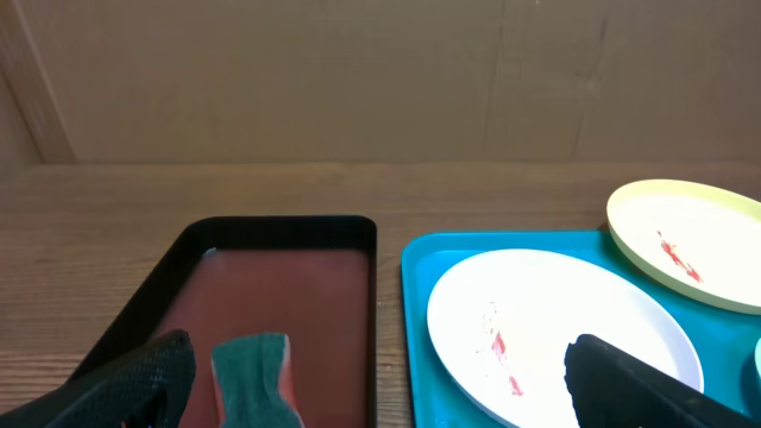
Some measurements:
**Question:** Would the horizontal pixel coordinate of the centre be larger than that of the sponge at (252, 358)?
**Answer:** yes

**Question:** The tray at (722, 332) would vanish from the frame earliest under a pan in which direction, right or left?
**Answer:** left

